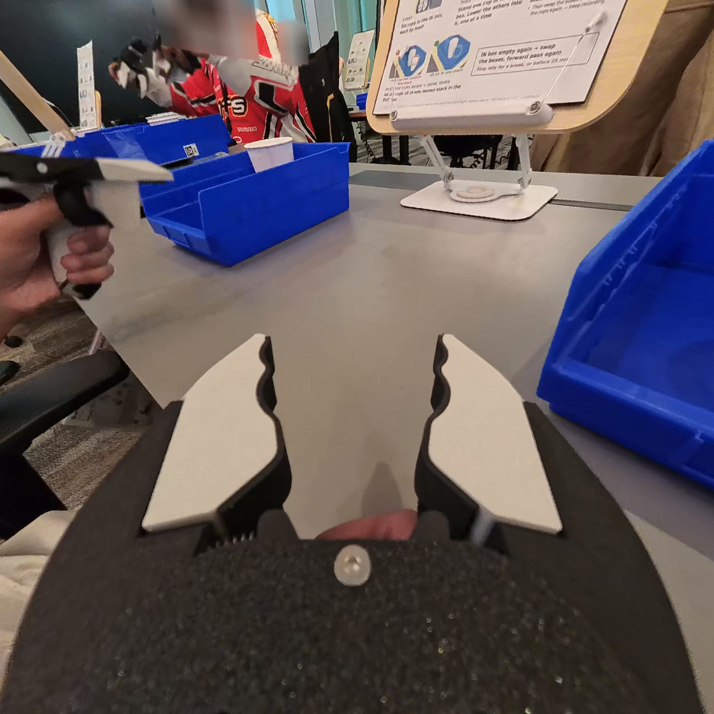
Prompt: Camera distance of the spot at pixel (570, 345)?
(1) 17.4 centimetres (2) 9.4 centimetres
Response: (1) 17.4 centimetres

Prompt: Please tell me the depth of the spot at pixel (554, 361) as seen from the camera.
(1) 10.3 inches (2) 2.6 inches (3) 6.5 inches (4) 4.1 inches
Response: (3) 6.5 inches

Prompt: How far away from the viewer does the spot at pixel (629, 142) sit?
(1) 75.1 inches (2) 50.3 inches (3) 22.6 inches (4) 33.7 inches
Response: (2) 50.3 inches

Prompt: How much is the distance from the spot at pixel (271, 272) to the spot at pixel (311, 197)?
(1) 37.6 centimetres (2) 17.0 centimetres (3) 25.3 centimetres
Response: (2) 17.0 centimetres

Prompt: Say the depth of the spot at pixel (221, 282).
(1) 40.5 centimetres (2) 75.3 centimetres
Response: (1) 40.5 centimetres

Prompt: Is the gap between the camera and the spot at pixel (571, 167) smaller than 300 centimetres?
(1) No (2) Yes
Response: (2) Yes

